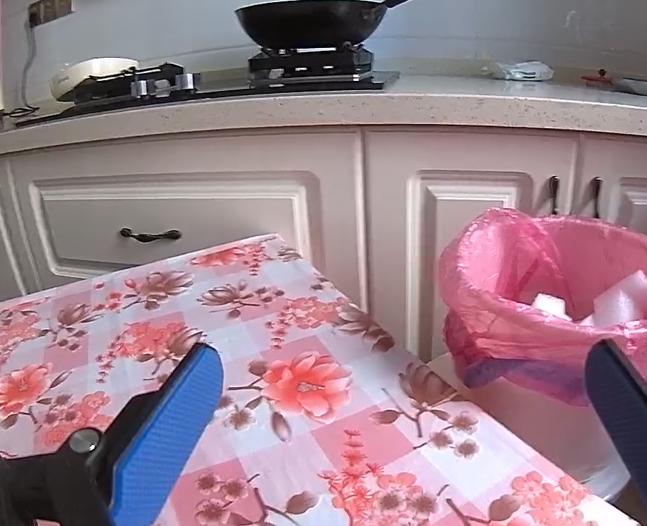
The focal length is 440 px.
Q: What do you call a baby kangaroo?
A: A joey
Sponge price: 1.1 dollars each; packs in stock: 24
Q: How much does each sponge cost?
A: Each sponge costs 1.1 dollars.
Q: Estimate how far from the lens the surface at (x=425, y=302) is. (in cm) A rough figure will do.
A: 66 cm
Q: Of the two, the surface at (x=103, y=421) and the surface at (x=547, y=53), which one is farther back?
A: the surface at (x=547, y=53)
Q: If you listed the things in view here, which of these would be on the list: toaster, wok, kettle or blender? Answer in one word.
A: Wok
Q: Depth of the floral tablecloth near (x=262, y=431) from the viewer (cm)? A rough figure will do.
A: 31 cm
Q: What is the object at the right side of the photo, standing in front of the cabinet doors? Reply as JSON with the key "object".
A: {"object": "trash bin with a pink bag"}
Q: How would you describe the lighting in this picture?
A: The scene is evenly lit with soft, fairly bright light.
